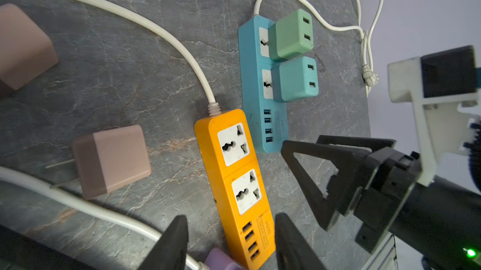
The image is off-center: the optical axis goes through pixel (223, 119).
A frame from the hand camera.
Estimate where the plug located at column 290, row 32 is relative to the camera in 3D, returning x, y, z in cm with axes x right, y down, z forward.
(7.0, -9.0, 21.0)
